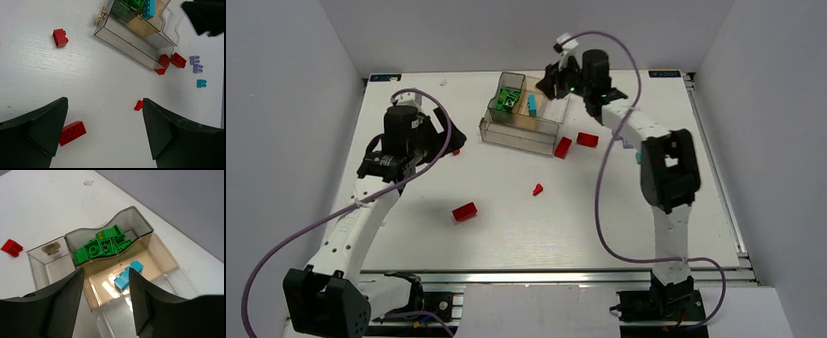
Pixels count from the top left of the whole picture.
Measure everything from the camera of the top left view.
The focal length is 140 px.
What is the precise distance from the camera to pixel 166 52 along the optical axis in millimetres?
430

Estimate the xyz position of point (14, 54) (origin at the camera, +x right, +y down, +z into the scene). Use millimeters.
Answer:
(-196, -65, 282)

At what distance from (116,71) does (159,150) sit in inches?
12.10

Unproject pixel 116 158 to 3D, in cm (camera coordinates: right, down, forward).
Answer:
(2.1, 21.2, 39.6)

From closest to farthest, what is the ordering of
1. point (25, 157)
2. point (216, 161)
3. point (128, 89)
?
point (216, 161) < point (25, 157) < point (128, 89)

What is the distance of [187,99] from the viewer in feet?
1.770

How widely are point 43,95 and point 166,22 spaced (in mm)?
461

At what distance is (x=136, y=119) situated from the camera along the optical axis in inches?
16.81

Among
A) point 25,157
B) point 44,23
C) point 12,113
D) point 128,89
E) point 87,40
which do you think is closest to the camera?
point 25,157

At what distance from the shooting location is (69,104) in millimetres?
334

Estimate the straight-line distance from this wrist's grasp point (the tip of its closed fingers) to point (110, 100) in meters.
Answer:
0.236

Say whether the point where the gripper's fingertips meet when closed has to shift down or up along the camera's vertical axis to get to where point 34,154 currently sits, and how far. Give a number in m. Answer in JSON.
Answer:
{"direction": "down", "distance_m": 0.027}

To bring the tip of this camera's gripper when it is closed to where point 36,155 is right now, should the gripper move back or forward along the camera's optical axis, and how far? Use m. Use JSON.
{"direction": "back", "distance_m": 0.062}

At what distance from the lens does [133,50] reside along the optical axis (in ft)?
1.235

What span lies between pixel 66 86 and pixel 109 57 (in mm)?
140

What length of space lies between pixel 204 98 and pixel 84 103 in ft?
1.750

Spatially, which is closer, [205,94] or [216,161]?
[216,161]

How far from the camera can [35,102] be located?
0.986ft

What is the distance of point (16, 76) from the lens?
28.4 centimetres

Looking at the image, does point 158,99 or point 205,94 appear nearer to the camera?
point 158,99

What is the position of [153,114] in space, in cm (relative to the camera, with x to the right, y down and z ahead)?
(3.6, 2.4, 11.0)

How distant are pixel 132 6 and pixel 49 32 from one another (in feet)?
0.729

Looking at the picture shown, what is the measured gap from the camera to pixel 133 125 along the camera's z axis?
0.422m

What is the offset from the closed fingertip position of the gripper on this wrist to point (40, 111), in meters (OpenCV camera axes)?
(-0.046, 0.003, -0.049)

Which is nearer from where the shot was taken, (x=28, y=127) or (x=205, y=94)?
(x=28, y=127)

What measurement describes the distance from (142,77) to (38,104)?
30.3 cm

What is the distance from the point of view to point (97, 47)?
36.5 centimetres
